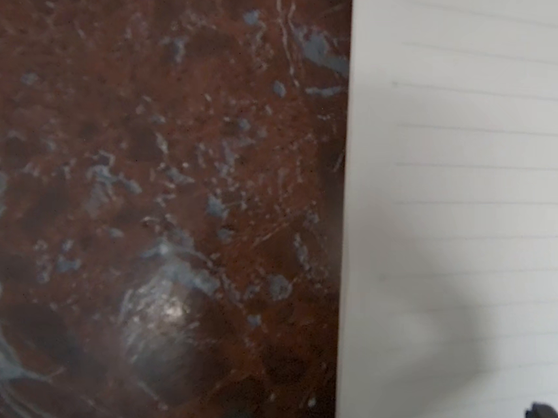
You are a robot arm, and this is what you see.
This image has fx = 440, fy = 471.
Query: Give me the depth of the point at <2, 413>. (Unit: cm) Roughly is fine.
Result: about 11 centimetres
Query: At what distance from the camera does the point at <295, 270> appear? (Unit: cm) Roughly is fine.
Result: about 10 centimetres
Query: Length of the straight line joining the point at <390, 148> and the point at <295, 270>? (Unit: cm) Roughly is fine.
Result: about 3 centimetres
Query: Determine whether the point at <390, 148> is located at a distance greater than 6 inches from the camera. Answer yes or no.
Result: no
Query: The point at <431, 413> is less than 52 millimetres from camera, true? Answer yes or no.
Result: no
